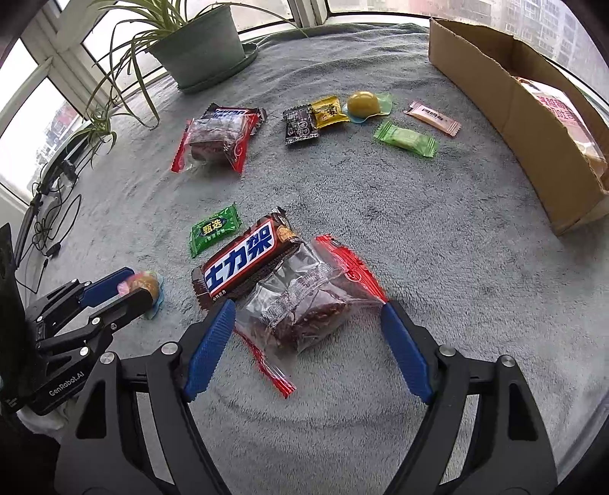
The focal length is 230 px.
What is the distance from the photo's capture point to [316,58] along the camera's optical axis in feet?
0.773

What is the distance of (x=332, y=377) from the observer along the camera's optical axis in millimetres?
106

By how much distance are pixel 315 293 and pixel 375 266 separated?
0.039m

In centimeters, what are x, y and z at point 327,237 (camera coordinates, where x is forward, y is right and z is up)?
(13.2, 1.2, 0.2)

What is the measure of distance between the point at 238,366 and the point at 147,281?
94 mm

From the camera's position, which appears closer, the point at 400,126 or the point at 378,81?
the point at 400,126

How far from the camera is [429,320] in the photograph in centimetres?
10.5

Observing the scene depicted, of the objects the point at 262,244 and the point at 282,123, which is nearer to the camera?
the point at 262,244

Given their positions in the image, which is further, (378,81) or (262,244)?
(378,81)

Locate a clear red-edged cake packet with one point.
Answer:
(305, 305)

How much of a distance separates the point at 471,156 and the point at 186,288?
22.9 centimetres

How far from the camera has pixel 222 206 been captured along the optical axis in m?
0.167

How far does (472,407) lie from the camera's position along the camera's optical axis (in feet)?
0.254

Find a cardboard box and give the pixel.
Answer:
(506, 107)

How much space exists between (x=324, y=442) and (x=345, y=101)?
0.255m

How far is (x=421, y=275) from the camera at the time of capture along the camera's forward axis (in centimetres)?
11.6

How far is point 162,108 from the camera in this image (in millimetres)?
297

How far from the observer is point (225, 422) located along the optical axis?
10.5 cm

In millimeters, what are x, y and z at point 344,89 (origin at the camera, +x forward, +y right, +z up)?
(193, 38, 149)

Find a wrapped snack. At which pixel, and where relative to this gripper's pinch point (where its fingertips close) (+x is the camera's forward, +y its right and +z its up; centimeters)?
[147, 284], offset (1.5, -11.9, 0.5)
